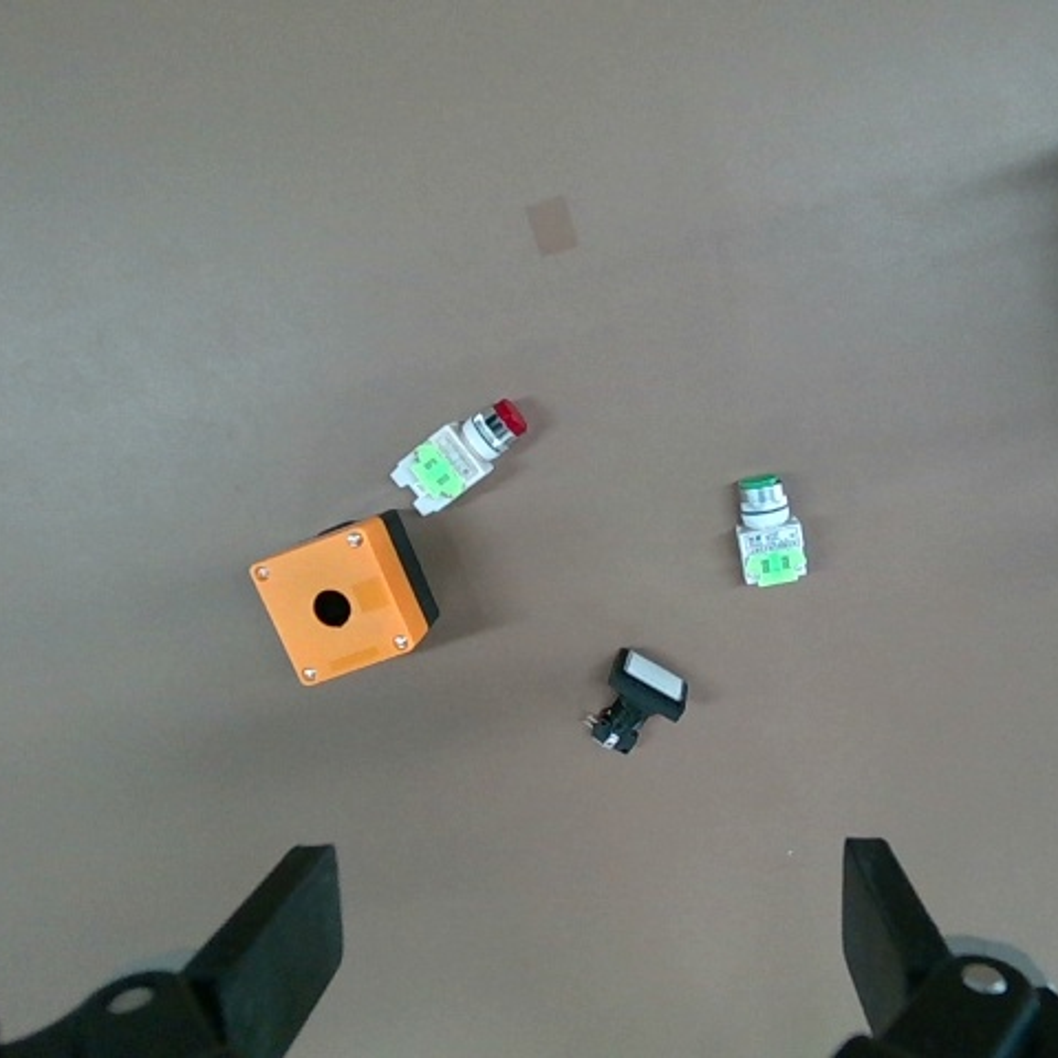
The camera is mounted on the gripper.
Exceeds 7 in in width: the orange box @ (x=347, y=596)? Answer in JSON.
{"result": false}

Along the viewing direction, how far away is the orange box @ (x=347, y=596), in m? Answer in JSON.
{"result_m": 0.475}

